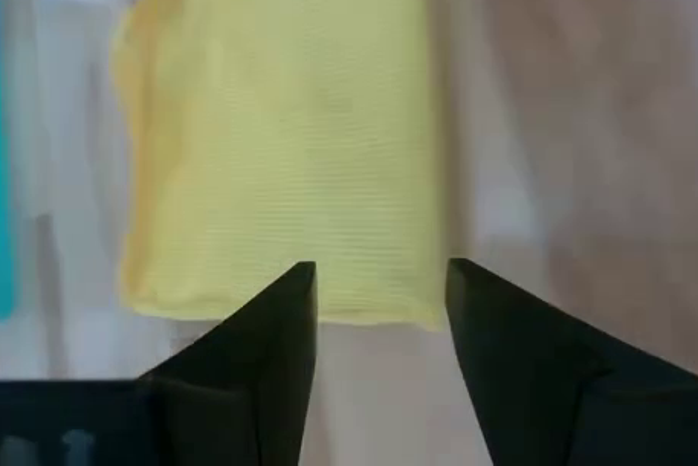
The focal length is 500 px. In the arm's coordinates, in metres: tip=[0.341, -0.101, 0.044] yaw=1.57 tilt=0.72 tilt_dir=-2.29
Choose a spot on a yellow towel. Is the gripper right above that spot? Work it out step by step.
Yellow towel: pixel (283, 115)
Spot straight below the gripper: (441, 274)
Error right in the picture ≈ -0.047 m
Error up in the picture ≈ 0.050 m
Picture right, in the arm's axes = (cos(yaw), sin(yaw)) = (cos(1.57), sin(1.57)) = (0.001, 1.000)
Picture up, in the arm's axes = (-sin(yaw), cos(yaw)) = (-1.000, 0.001)
Move = error right × picture right + error up × picture up = -0.047 × (0.001, 1.000) + 0.050 × (-1.000, 0.001) = (-0.050, -0.047) m
Goal = tip + move = (0.341, -0.101) + (-0.050, -0.047) = (0.291, -0.148) m
Length of the move = √((-0.050)² + (-0.047)²) = 0.069 m
Lined up (within 0.02 m)? 0.069 ≥ 0.02, so no
